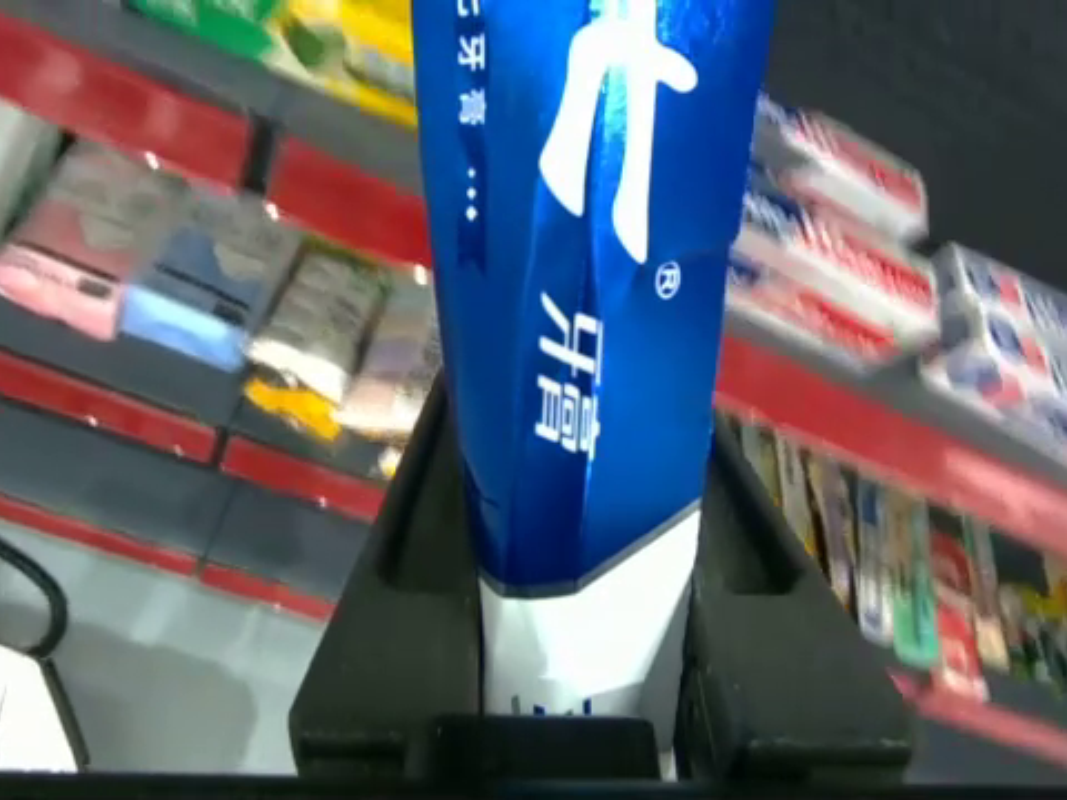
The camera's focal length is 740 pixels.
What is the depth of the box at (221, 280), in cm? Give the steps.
True size ≈ 11.0 cm
Edge pixels: (161, 250), (268, 305)
Size in pixels = √((268 - 161)² + (305 - 250)²) = 120 px
Distance = focal length × true size / size in pixels = 740 × 11.0 / 120 = 67.8 cm
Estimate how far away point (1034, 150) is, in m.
0.590
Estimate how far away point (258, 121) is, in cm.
35.2
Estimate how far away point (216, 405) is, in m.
0.715
